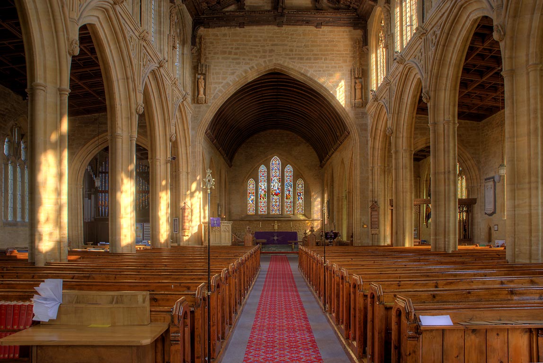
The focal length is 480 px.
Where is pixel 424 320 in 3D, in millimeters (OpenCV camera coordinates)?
(1061, 969, 3305)

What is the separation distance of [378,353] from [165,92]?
1232cm

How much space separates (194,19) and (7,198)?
9812 mm

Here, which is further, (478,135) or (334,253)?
(478,135)

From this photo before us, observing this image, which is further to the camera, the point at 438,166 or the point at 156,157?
the point at 156,157

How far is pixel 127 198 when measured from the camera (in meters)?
11.4

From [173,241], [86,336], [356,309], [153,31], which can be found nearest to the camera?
[86,336]

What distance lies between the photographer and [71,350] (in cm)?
301

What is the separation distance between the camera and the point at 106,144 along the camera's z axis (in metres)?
18.7

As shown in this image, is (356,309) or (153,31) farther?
(153,31)

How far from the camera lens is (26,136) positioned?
15734 millimetres

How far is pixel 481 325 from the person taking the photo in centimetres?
326

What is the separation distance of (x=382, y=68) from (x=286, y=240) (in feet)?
46.6

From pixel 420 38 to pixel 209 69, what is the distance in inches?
378

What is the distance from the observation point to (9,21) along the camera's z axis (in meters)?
10.4

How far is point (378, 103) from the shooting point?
17.4m

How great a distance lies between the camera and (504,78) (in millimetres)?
7957

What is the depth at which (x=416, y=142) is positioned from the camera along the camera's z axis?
1994 cm

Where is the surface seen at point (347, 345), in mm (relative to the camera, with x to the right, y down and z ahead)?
(882, 1892, 5484)

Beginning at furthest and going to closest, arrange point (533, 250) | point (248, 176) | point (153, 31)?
point (248, 176), point (153, 31), point (533, 250)

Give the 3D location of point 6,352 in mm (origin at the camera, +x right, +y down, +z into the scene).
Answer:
(-1964, 1272, 3525)

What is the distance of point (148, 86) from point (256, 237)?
54.8 ft

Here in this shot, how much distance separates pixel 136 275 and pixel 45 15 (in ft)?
15.5
